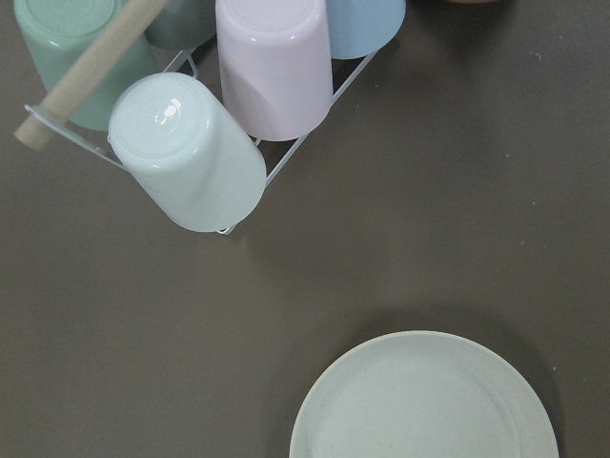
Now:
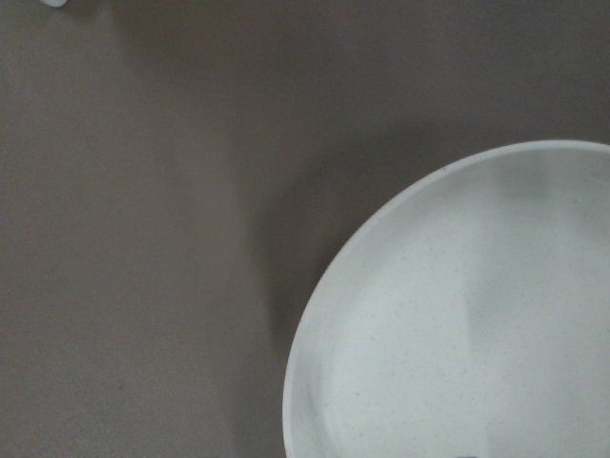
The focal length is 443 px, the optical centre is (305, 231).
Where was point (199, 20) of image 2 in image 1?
[284, 247]
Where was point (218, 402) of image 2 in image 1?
[259, 434]
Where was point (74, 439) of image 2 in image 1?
[185, 439]
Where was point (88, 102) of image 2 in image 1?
[228, 276]
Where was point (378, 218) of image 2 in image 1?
[349, 354]
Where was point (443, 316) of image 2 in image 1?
[383, 411]
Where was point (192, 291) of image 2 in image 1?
[257, 372]
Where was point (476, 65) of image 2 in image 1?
[413, 283]
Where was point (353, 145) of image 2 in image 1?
[347, 313]
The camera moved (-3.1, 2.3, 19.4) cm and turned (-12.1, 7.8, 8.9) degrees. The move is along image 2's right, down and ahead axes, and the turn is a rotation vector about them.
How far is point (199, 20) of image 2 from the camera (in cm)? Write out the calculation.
Match in image 1: (284, 247)
Lens distortion: small
Without the rotation = (284, 247) rotated by (12.1, -7.8, -8.9) degrees = (217, 160)
Parallax in y = 160 − 20 = 140 px
Pixels from centre = 160 − 231 = -71 px
Depth = (focal length × move down − pixels from centre × move ahead) / parallax = (443 × 2.3 − (-71) × 19.4) / 140 = (1018.9 − (-1377.4)) / 140 = 2396.3 / 140 = 17.1 cm
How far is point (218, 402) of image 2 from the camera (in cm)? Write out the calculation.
Match in image 1: (259, 434)
Lens distortion: small
Without the rotation = (259, 434) rotated by (12.1, -7.8, -8.9) degrees = (226, 341)
Parallax in y = 341 − 402 = -61 px
Pixels from centre = 341 − 231 = 110 px
Depth = (focal length × move down − pixels from centre × move ahead) / parallax = (443 × 2.3 − 110 × 19.4) / (-61) = (1018.9 − 2134) / (-61) = -1115.1 / (-61) = 18.3 cm
